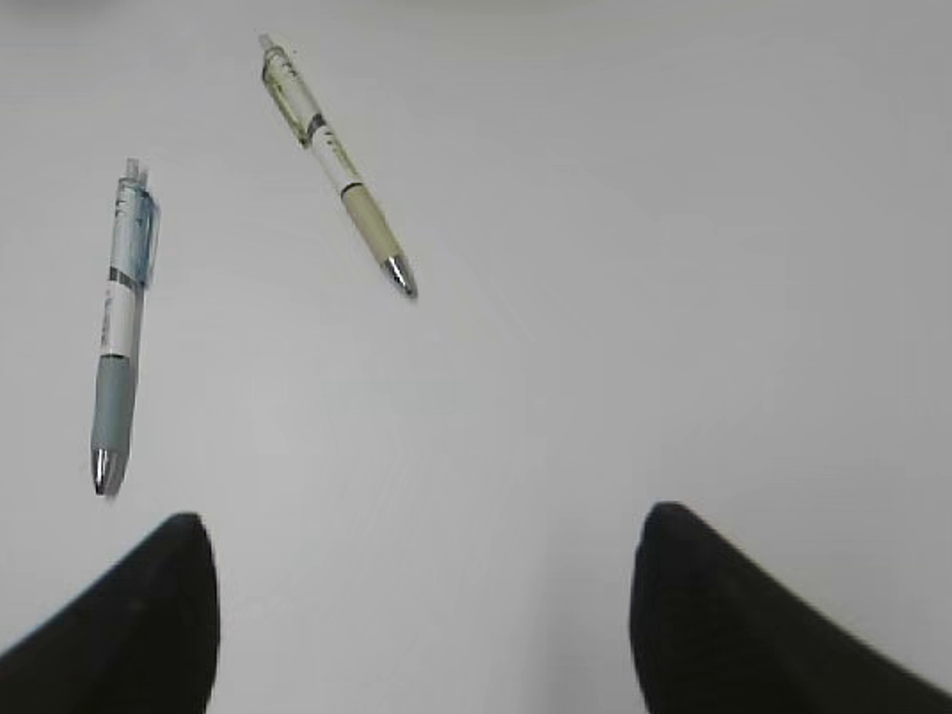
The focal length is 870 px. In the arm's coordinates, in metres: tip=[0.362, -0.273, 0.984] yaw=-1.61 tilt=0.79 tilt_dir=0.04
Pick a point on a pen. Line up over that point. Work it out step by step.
Pen: at (285, 84)
Going straight down, the gripper lands at: (466, 664)
Gap right in the image ~ -0.072 m
Gap up in the image ~ 0.246 m
Image right, in the arm's axes = (cos(yaw), sin(yaw)) = (cos(-1.61), sin(-1.61)) = (-0.039, -0.999)
Image up, in the arm's axes = (-sin(yaw), cos(yaw)) = (0.999, -0.039)
Move = gap right * image right + gap up * image up = -0.072 * (-0.039, -0.999) + 0.246 * (0.999, -0.039) = (0.249, 0.062) m
Target = tip + move = (0.362, -0.273) + (0.249, 0.062) = (0.611, -0.211) m
Distance to move = sqrt(0.249**2 + 0.062**2) = 0.257 m
Already lined up (within 0.02 m)? 0.257 >= 0.02, so no
